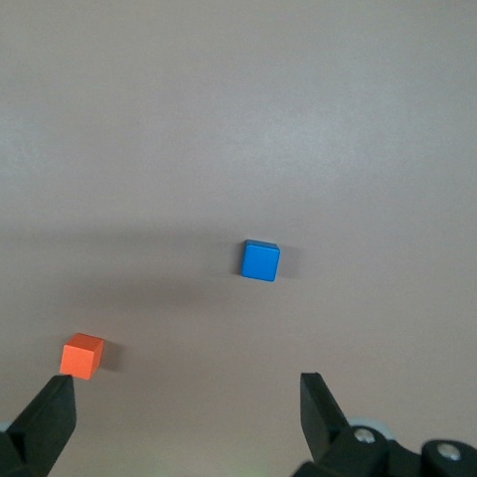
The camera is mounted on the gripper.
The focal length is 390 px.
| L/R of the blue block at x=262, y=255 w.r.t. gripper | right |
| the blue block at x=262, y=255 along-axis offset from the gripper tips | 15.7 inches |
